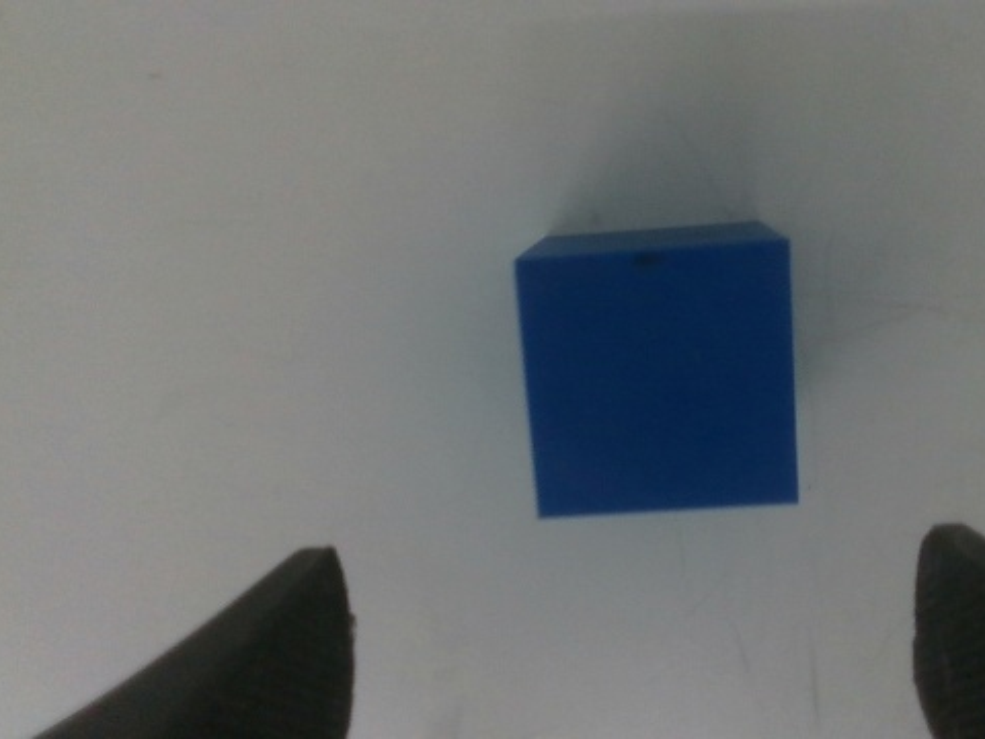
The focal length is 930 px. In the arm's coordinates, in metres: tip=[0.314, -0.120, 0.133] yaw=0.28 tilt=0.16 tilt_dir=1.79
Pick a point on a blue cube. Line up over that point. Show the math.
Blue cube: at (657, 370)
Spot straight below the gripper: (629, 478)
Gap right in the picture ≈ 0.006 m
Gap up in the picture ≈ 0.020 m
Picture right, in the arm's axes = (cos(yaw), sin(yaw)) = (cos(0.28), sin(0.28)) = (0.961, 0.276)
Picture up, in the arm's axes = (-sin(yaw), cos(yaw)) = (-0.276, 0.961)
Move = gap right × picture right + gap up × picture up = 0.006 × (0.961, 0.276) + 0.020 × (-0.276, 0.961) = (0.000, 0.021) m
Target = tip + move = (0.314, -0.120) + (0.000, 0.021) = (0.314, -0.099) m
Distance to move = √(0.000² + 0.021²) = 0.021 m
Lined up before moving (within 0.02 m)? 0.021 ≥ 0.02, so no
